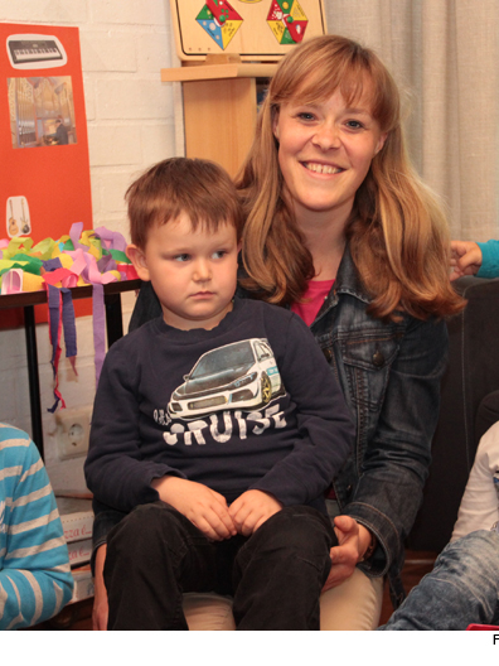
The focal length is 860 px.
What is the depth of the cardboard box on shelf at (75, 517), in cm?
202.3
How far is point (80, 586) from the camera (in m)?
1.989
